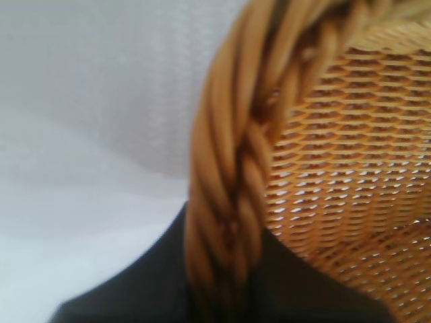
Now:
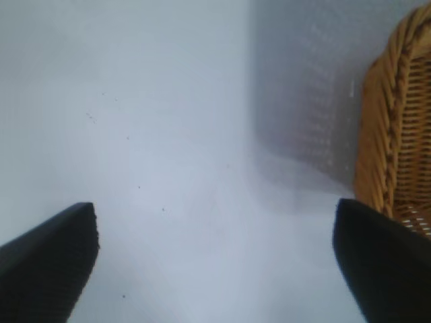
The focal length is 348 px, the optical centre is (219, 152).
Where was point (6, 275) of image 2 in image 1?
on the gripper
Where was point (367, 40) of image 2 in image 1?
out of view
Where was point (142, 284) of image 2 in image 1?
out of view
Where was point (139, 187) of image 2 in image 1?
out of view
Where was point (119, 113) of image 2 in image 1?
out of view
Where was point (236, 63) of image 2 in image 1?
out of view
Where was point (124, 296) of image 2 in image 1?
out of view
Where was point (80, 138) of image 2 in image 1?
out of view
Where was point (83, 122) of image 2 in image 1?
out of view
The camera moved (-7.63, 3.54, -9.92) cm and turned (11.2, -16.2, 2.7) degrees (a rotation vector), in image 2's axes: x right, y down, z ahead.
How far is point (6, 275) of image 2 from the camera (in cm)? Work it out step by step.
Same point in image 1: it moves with the camera, so can't triangulate
Depth by eye ≈ 7.4 cm
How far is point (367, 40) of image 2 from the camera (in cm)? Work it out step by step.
Same point in image 1: out of view, so can't triangulate
Depth by eye ≈ 27.3 cm
